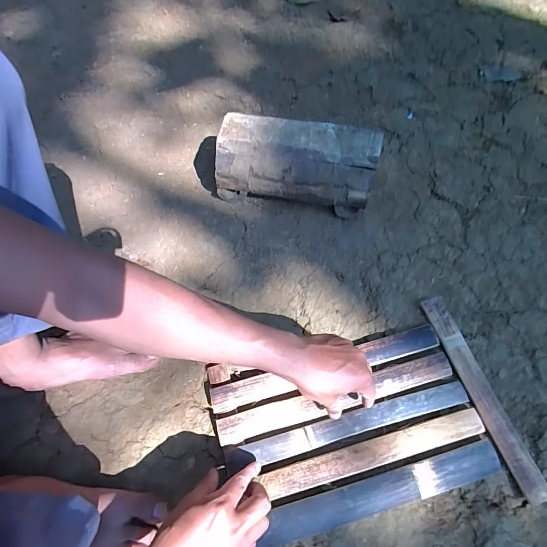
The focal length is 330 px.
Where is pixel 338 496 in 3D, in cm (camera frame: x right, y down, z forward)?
(8.4, 29.1, 42.0)

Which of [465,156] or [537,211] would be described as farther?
[465,156]

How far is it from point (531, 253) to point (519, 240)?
1.20 inches

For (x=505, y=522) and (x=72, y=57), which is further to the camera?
(x=72, y=57)

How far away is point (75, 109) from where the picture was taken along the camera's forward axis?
2.804 feet

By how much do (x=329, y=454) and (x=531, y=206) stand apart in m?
0.592

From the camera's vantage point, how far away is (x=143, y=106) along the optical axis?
0.837 m

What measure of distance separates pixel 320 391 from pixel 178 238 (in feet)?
1.352

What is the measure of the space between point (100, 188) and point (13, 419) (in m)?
0.461

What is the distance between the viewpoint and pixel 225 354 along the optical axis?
0.340m

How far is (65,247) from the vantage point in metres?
0.285

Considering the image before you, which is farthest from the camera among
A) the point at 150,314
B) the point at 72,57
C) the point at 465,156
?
the point at 72,57

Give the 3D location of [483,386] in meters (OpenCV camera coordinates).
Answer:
(0.303, 0.164, 0.474)

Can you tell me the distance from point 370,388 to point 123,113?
0.839 metres

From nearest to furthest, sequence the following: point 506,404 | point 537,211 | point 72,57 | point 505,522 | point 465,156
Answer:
point 505,522
point 506,404
point 537,211
point 465,156
point 72,57

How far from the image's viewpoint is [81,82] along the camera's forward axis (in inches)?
35.31

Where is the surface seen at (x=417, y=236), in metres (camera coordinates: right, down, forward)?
(0.268, -0.067, 0.618)

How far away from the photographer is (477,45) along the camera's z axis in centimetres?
85.1

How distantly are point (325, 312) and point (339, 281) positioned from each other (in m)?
0.066

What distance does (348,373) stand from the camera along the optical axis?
1.235ft

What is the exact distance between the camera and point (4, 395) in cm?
47.8

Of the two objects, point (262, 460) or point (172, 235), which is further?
point (172, 235)

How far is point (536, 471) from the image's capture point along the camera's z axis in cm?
42.2
